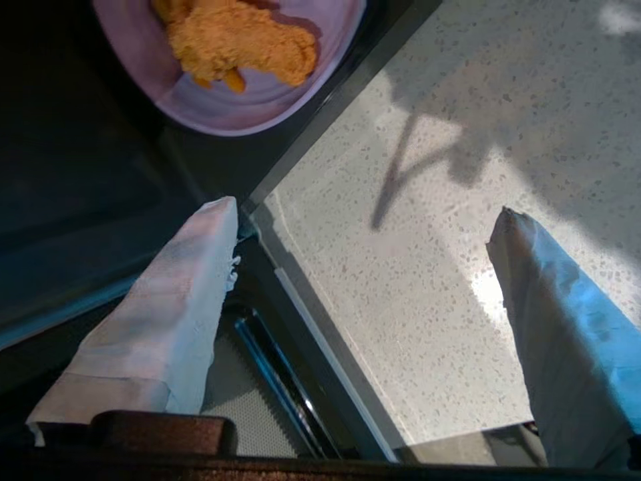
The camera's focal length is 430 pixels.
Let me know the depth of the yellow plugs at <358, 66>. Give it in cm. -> no yellow plugs in view
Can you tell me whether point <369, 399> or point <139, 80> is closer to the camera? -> point <139, 80>
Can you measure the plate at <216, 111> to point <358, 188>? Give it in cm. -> 10.5 cm
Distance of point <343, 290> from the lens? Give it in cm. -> 32.8 cm
